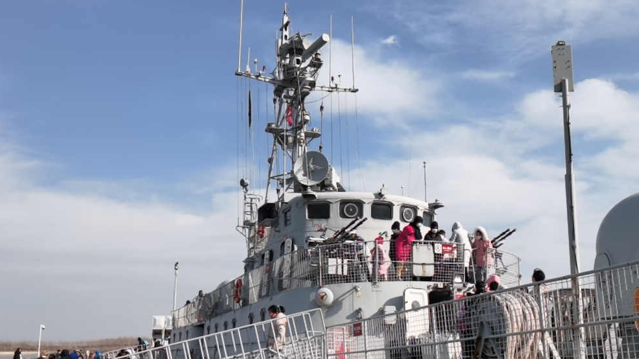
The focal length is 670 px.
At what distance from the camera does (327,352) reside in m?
11.2

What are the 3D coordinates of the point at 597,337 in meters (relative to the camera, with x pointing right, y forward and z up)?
(2.83, 6.60, -1.61)

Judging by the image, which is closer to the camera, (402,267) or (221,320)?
(402,267)

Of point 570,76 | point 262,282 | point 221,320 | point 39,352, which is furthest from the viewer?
point 39,352

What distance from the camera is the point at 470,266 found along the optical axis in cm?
1519

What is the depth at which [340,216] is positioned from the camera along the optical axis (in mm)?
18080

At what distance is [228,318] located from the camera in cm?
2064

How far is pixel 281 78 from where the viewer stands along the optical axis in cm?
2506

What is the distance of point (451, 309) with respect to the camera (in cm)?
845

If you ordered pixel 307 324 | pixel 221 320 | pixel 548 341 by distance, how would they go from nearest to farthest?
1. pixel 548 341
2. pixel 307 324
3. pixel 221 320

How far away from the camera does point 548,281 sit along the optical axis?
6.81m

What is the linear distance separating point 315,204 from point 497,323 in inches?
421

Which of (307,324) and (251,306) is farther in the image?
(251,306)

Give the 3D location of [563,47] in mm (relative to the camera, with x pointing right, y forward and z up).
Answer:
(3531, 9698, 1893)

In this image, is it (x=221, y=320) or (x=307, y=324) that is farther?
(x=221, y=320)

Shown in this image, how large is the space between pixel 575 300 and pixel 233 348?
977cm

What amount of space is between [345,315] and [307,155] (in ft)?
28.9

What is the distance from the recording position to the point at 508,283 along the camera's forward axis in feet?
50.6

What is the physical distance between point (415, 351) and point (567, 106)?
401 centimetres

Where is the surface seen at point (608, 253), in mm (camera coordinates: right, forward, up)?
(3374, 7621, -868)

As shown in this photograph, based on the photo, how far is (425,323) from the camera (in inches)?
374

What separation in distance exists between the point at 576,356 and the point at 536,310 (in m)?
0.80

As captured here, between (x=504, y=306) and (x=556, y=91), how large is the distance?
11.8ft
